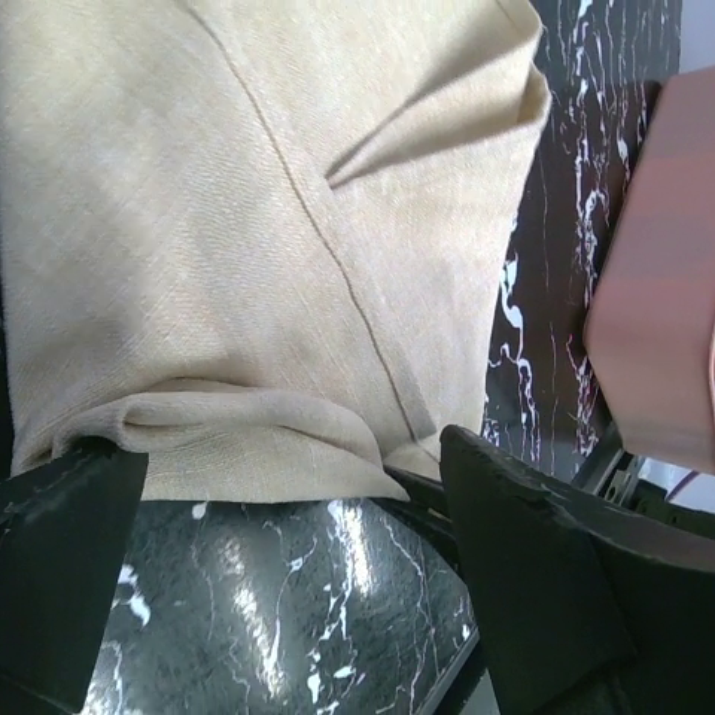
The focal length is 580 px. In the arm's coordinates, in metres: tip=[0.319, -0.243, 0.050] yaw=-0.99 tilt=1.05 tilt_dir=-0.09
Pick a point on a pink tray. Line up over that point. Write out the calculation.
Pink tray: pixel (697, 189)
Spot straight below the gripper: (232, 424)
Gap right in the image ≈ 0.418 m
Gap up in the image ≈ 0.118 m
Image right, in the arm's axes = (cos(yaw), sin(yaw)) = (cos(-0.99), sin(-0.99)) = (0.549, -0.836)
Image up, in the arm's axes = (-sin(yaw), cos(yaw)) = (0.836, 0.549)
Move = gap right · image right + gap up · image up = 0.418 · (0.549, -0.836) + 0.118 · (0.836, 0.549) = (0.328, -0.285) m
New position = tip + move = (0.319, -0.243) + (0.328, -0.285) = (0.647, -0.528) m
Distance to move = √(0.328² + (-0.285)²) = 0.435 m
Lined up before moving (within 0.02 m)? 0.435 ≥ 0.02, so no
